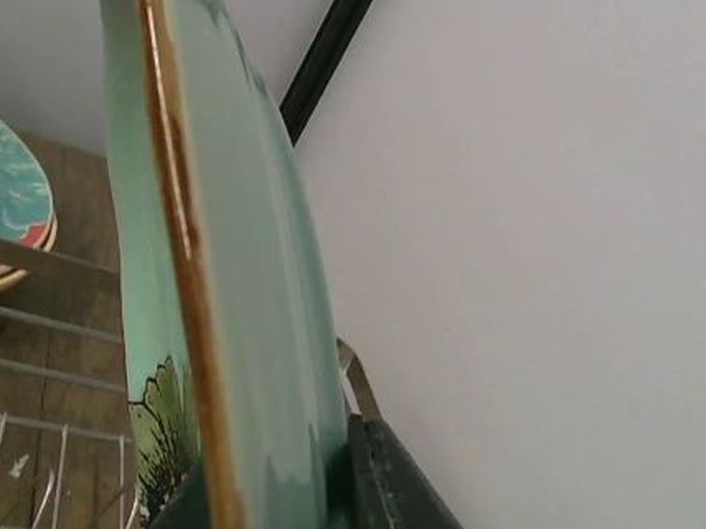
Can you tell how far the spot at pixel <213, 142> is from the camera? 68 mm
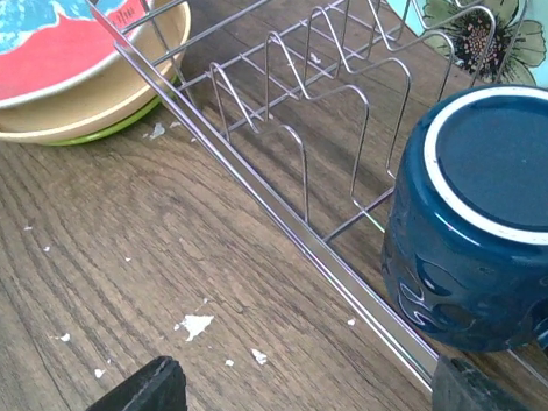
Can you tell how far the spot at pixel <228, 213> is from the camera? 301 mm
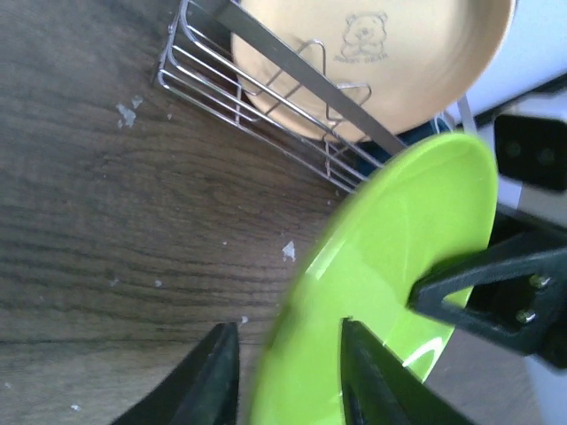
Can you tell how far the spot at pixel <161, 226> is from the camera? 226 mm
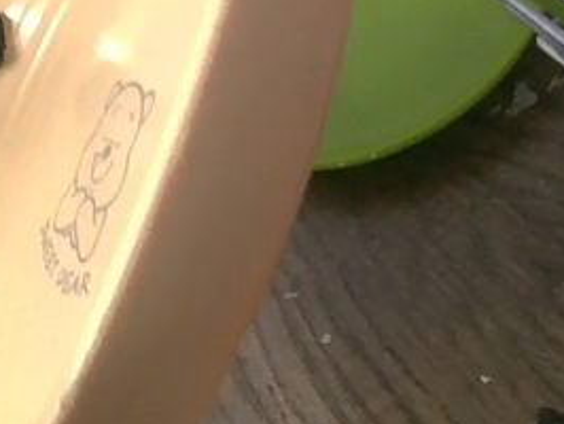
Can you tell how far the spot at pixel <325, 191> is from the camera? 351 mm
